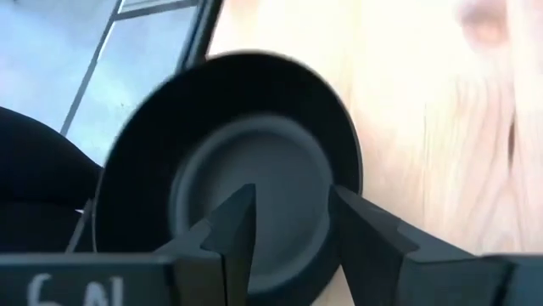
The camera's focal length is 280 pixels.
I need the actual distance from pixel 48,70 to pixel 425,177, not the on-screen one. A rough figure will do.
Approx. 2566 millimetres.
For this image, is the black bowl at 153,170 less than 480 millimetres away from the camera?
Yes.
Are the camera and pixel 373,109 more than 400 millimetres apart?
No.
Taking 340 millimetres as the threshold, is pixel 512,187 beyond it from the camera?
No.
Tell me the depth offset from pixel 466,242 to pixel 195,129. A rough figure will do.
Approx. 57 millimetres.
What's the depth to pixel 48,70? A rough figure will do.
Approx. 1977 millimetres.
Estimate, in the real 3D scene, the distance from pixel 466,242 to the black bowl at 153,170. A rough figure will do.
Approx. 199 millimetres.
